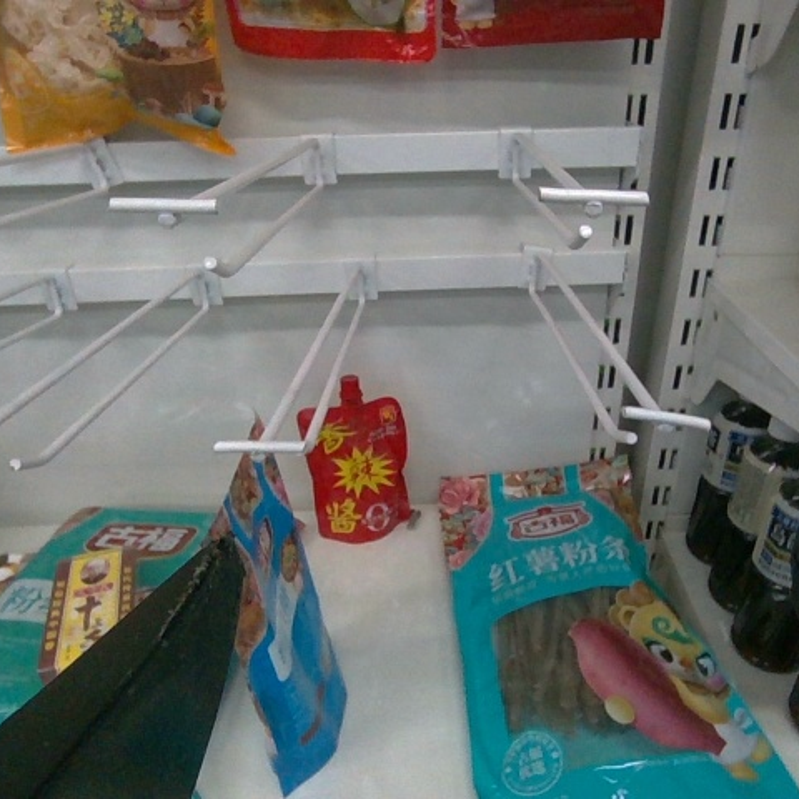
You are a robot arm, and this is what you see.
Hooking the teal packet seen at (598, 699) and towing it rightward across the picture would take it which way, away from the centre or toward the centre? away from the centre
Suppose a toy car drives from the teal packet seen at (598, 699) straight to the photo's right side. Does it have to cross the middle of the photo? no
